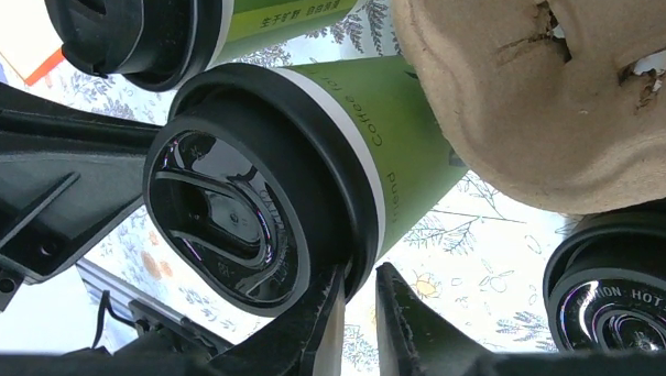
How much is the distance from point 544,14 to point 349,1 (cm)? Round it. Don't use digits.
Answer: nine centimetres
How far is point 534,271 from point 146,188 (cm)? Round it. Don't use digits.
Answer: eighteen centimetres
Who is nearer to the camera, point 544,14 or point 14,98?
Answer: point 544,14
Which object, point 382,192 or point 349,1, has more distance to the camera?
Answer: point 349,1
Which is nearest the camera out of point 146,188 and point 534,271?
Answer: point 146,188
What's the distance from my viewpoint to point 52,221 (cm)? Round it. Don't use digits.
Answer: nineteen centimetres
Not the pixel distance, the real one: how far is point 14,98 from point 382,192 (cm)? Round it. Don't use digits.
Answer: fifteen centimetres
